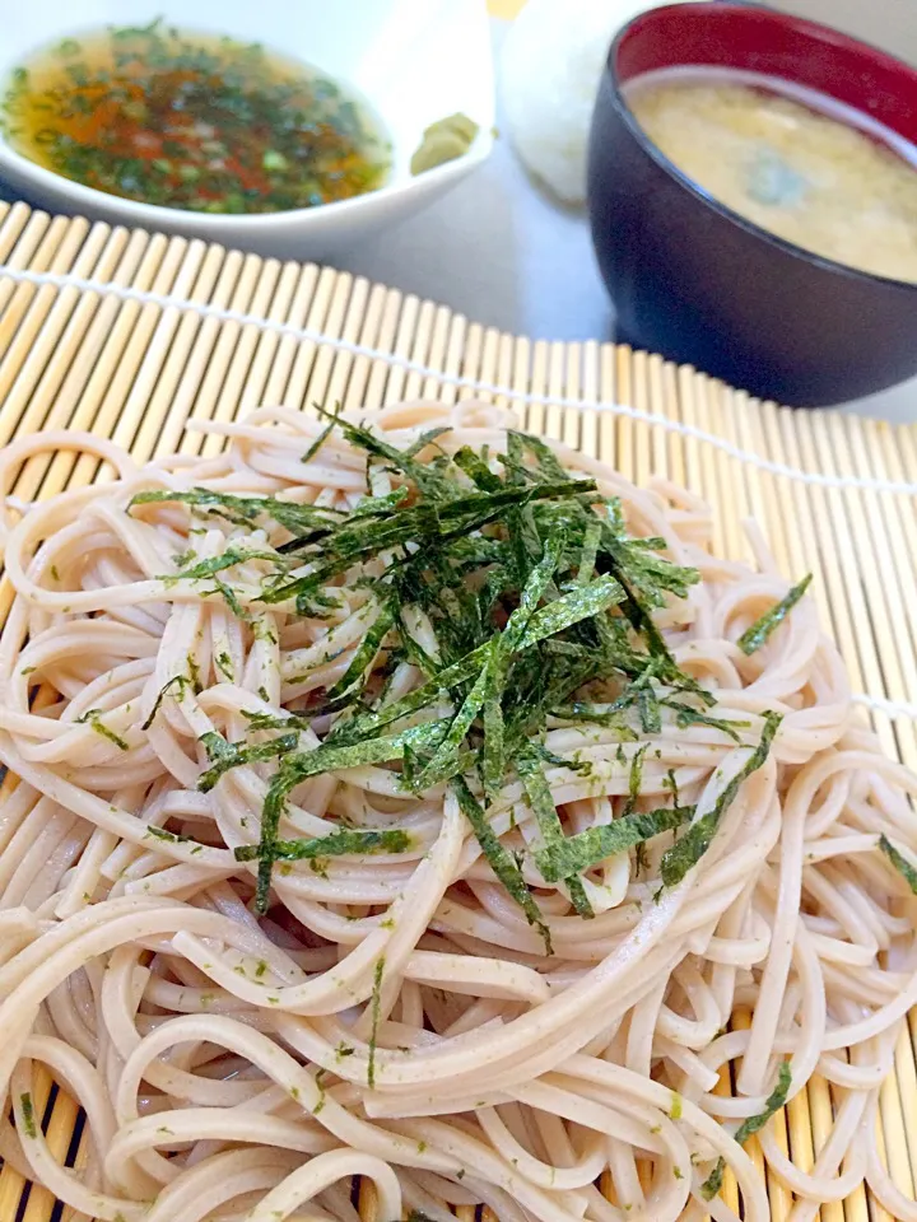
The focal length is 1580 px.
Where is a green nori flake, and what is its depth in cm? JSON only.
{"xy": [499, 858], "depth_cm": 23.6}
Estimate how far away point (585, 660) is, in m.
0.255
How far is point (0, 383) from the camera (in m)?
0.298
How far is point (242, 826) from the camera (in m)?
0.237
